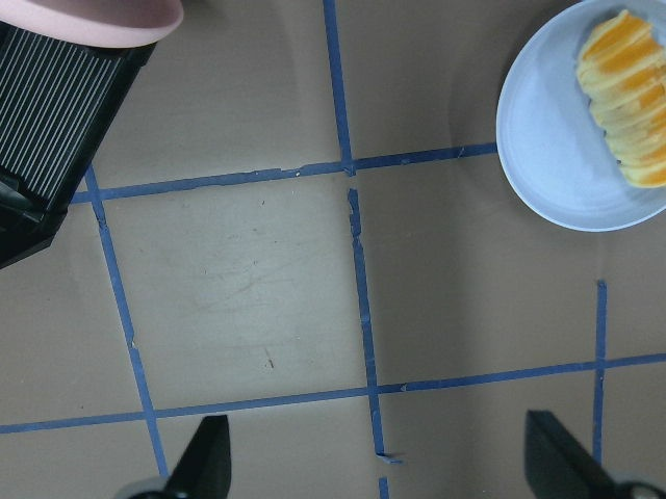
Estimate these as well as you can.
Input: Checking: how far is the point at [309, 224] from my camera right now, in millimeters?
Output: The depth is 469 mm.
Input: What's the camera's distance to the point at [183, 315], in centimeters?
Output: Approximately 49.6 cm.
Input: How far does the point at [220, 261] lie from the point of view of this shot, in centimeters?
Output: Somewhere near 47.9 cm.
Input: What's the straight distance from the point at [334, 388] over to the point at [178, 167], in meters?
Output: approx 0.278 m
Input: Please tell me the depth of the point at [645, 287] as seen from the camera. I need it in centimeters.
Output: 49.6 cm, roughly.
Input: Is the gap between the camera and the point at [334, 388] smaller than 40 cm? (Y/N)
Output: N.
